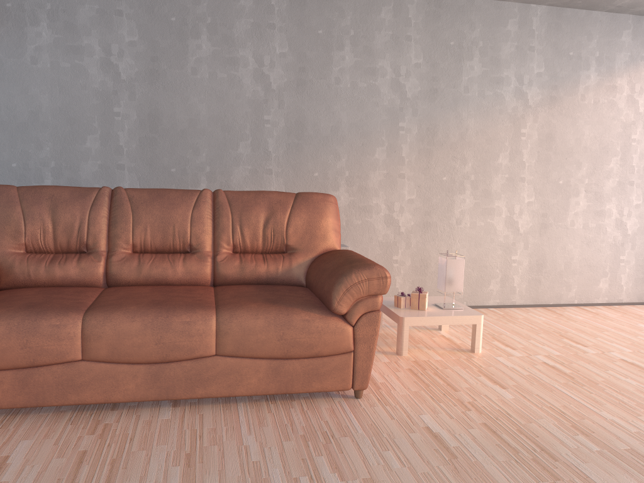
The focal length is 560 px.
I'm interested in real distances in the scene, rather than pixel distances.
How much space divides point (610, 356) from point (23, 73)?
424 cm

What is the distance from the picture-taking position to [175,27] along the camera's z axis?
12.8 ft

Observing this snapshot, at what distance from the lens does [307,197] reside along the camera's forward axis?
10.9ft

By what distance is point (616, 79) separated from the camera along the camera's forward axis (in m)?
4.69

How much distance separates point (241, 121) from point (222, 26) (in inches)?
26.4

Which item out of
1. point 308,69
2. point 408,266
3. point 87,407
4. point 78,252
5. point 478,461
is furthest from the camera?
point 408,266

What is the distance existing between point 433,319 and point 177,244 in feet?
5.14

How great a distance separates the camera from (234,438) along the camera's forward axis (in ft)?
7.37

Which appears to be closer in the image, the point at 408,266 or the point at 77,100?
the point at 77,100

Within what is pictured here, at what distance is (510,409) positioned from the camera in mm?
2615

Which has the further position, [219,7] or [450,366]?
[219,7]

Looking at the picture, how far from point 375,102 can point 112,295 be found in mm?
2503

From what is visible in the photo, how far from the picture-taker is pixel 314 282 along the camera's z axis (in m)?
2.97

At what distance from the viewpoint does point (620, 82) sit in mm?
4696

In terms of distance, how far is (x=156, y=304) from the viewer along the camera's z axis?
2530 mm

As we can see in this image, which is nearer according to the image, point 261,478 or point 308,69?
point 261,478

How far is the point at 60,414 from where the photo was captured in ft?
7.94

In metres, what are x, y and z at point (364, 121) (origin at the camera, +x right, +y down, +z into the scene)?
(0.33, -0.92, 4.28)

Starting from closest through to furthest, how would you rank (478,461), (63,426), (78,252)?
(478,461) → (63,426) → (78,252)

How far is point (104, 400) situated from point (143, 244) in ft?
3.02

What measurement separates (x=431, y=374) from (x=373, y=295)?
0.73 m

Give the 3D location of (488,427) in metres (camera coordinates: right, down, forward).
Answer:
(0.72, 0.81, 2.42)

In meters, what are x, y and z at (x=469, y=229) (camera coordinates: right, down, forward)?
(1.21, -0.10, 4.57)
